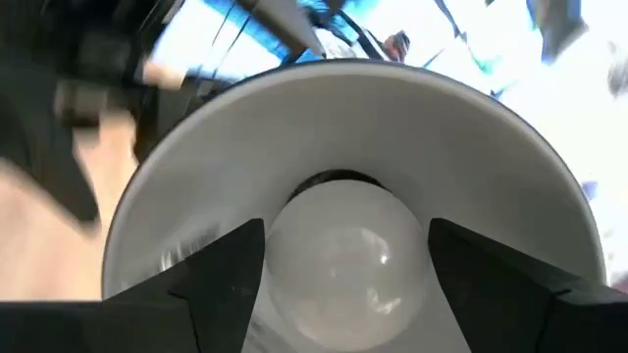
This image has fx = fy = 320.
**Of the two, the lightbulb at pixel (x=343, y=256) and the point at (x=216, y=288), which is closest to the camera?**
the point at (x=216, y=288)

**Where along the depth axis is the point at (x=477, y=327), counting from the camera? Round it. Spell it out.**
eight centimetres

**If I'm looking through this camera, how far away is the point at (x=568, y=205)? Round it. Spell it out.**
nine centimetres

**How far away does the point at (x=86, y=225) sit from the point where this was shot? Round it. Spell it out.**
fourteen centimetres

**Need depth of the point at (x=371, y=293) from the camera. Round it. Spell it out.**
ten centimetres

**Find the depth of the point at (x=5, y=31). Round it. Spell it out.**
fifteen centimetres

